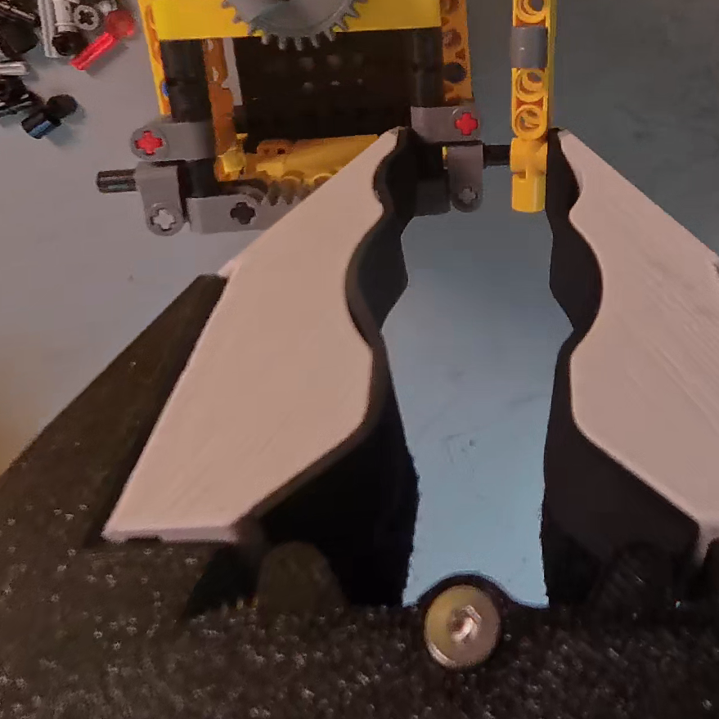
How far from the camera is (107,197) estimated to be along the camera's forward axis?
0.239 meters

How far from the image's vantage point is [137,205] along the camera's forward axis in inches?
9.48

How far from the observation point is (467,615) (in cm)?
5.9

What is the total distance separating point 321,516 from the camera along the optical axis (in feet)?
0.244

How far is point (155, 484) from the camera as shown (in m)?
0.076

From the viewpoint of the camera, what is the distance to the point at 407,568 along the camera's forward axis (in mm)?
317

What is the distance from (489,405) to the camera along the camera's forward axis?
278 mm

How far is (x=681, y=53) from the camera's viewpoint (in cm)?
20.3

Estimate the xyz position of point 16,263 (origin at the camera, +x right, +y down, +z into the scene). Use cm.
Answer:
(-11.5, -3.8, 25.3)

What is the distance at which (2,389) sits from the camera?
27.8cm
